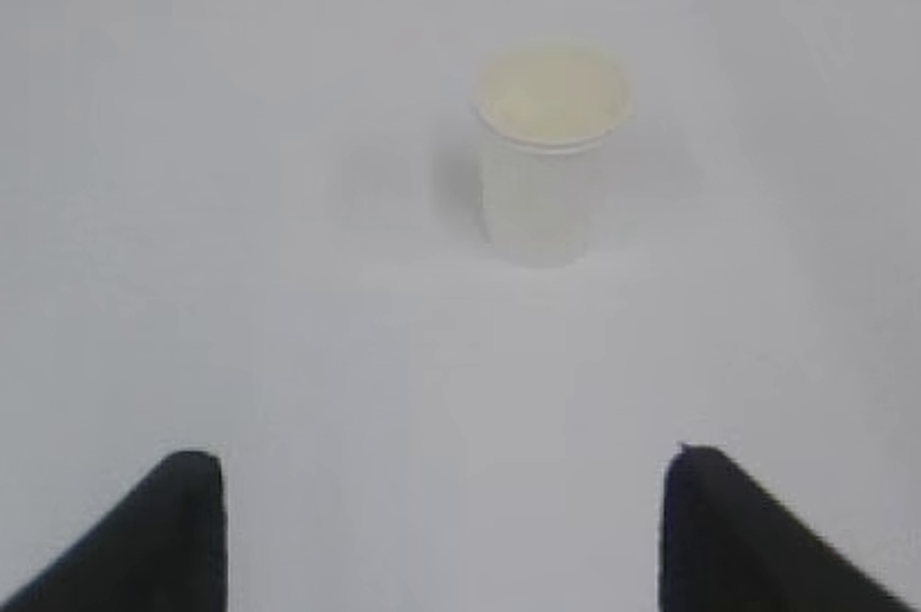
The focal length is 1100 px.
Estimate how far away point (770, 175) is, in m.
0.560
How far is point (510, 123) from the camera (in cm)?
48.8
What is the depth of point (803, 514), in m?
0.423
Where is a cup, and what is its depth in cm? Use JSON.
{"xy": [553, 101], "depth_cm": 49.9}
